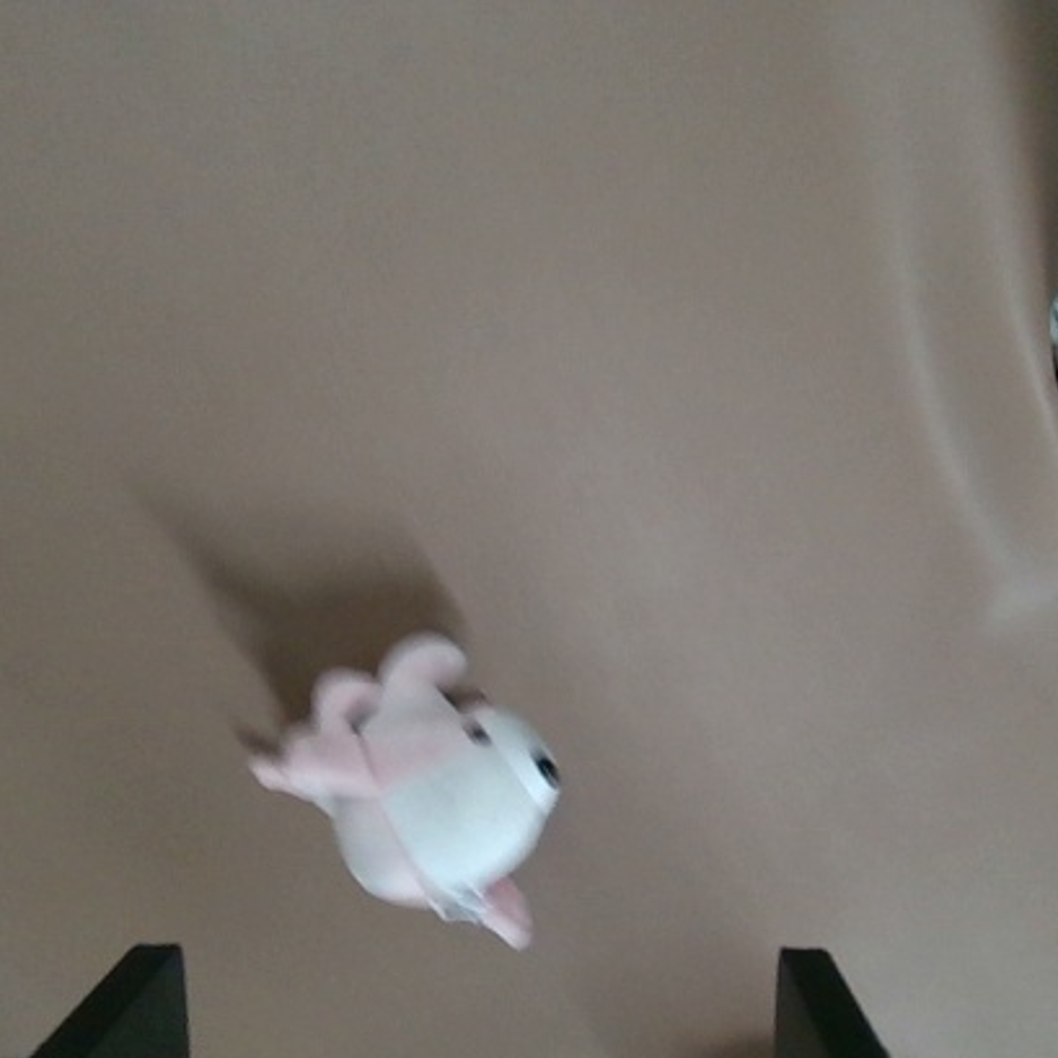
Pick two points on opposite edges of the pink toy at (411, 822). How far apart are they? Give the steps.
Physical span ≈ 10.8 cm
Opposite edges: (355, 878), (516, 720)
Apparent span = √((516 − 355)² + (878 − 720)²) = 226 px
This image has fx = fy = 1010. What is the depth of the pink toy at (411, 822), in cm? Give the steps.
Depth = focal length × physical span / apparent span = 1010 × 10.8 / 226 = 48.3 cm
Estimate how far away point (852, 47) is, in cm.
50.1
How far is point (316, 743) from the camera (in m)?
0.472
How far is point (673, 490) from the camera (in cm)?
58.8
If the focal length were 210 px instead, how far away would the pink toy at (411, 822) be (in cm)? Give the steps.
Depth = focal length × physical span / apparent span = 210 × 10.8 / 226 = 10.0 cm
